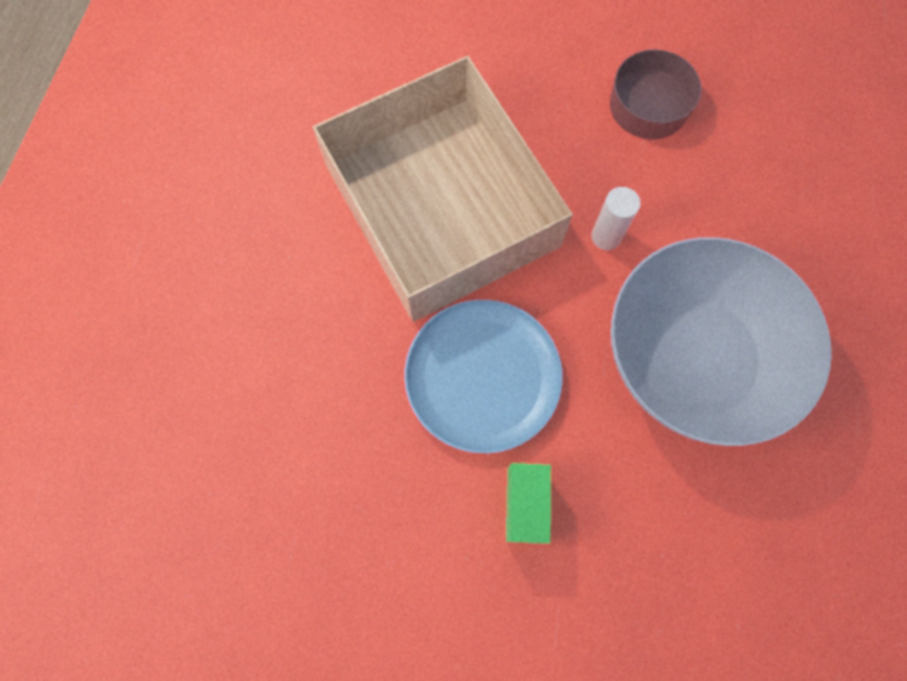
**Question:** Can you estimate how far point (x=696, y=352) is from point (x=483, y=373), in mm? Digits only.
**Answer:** 182

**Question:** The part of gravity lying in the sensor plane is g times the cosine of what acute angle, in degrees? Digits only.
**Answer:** 73

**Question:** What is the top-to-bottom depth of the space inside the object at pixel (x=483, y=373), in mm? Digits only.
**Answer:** 12

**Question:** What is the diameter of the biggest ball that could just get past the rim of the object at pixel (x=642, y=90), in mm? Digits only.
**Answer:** 78

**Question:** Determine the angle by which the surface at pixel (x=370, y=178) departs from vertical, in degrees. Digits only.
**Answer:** 90

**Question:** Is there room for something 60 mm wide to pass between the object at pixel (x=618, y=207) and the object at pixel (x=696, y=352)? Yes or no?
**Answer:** No

